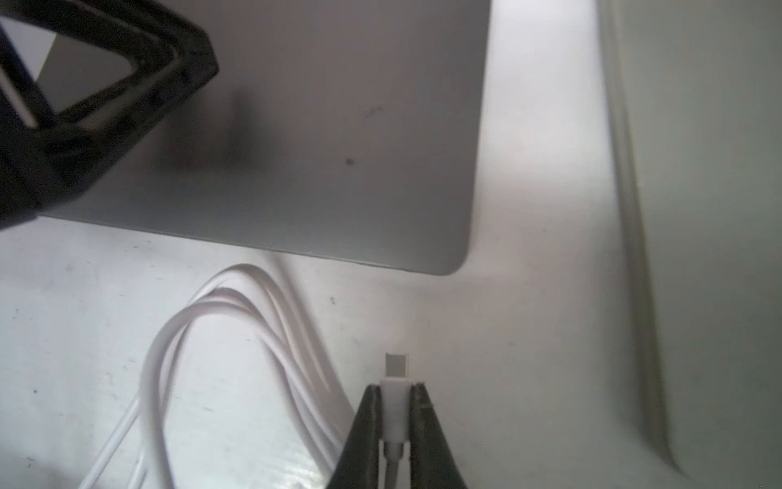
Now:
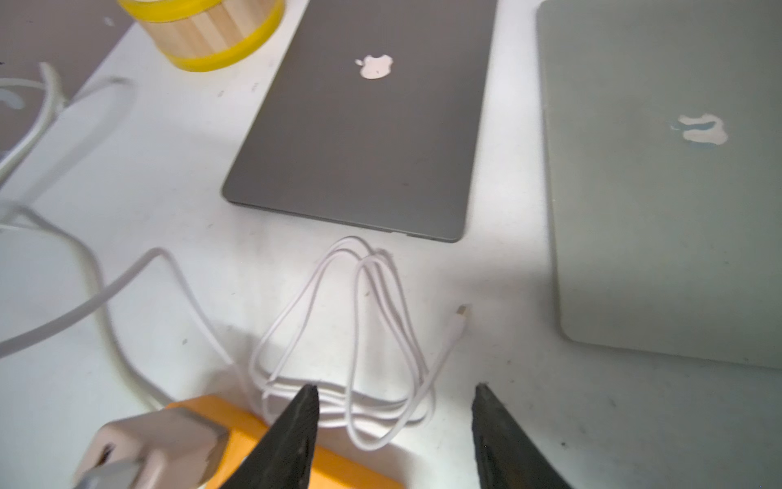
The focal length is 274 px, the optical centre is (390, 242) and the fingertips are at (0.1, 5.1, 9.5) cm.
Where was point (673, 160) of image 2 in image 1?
out of view
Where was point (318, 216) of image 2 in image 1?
[181, 234]
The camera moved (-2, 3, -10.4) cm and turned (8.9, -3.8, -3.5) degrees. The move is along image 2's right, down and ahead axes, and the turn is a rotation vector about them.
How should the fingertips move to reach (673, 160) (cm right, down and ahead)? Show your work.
Match in image 1: out of view, so can't triangulate
Depth ≈ 20.0 cm
Right of the camera ≈ 20.7 cm
Down from the camera ≈ -5.6 cm
Offset = (right, down, depth) - fingertips = (20.7, -5.6, 20.0) - (0.1, 5.1, 9.5) = (20.6, -10.7, 10.5) cm
If I closed now, would that point be between the fingertips? no
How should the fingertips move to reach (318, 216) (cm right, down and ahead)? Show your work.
Match in image 1: (181, 234)
Lens distortion: small
Without the rotation = (181, 234) rotated by (-8.9, 3.8, 3.5) degrees = (207, 264)
Disparity in x = 207 - 318 = -111 px
Pixels from centre = 207 - 390 = -183 px
Depth = (focal length × move right - pixels from centre × move ahead) / disparity = (274 × (-2) - (-183) × (-10.4)) / (-111) = (-548 - 1903.2) / (-111) = -2451.2 / (-111) = 22.1 cm
Right of the camera = (x - centre x) × depth / focal length = (318 - 390) × 22.1 / 274 = -5.8 cm
Down from the camera = (y - centre y) × depth / focal length = (216 - 242) × 22.1 / 274 = -2.1 cm
Offset = (right, down, depth) - fingertips = (-5.8, -2.1, 22.1) - (0.1, 5.1, 9.5) = (-5.9, -7.2, 12.6) cm
If I closed now, would that point be between the fingertips? no
